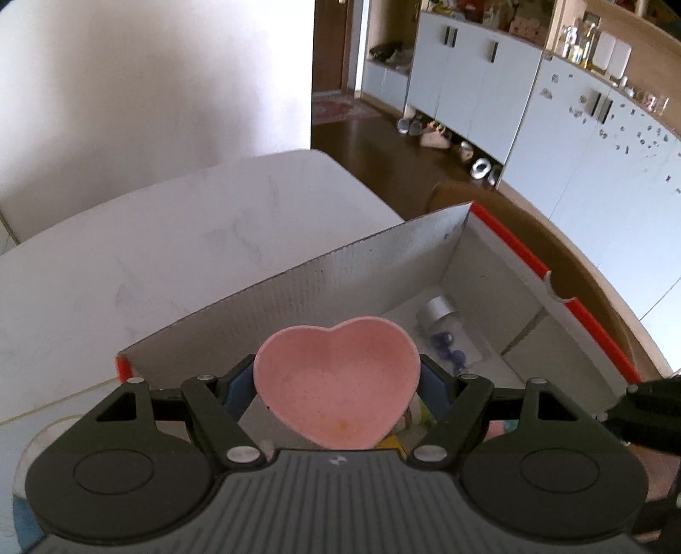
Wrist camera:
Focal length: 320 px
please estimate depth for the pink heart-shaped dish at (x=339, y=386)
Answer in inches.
5.4 in.
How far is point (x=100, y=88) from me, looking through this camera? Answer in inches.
24.5 in.
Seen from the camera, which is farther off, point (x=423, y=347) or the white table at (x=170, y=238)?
The white table at (x=170, y=238).
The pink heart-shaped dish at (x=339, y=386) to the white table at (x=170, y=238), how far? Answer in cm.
30.2 cm.
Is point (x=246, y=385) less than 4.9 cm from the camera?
No.
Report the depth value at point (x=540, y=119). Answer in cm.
128.0 cm.
